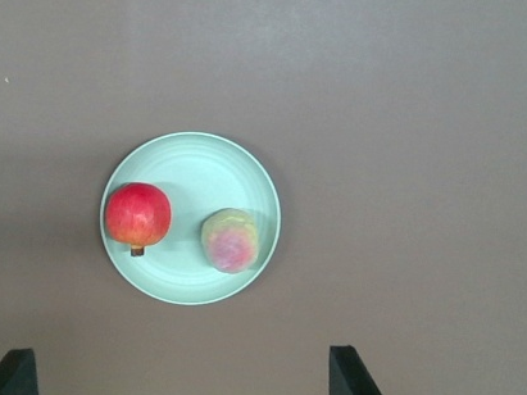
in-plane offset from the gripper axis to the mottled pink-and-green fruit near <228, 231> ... Right 3 centimetres / down 5 centimetres
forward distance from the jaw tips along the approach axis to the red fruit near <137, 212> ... 41 centimetres
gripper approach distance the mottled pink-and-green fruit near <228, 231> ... 42 centimetres
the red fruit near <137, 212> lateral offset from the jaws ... Left 8 centimetres
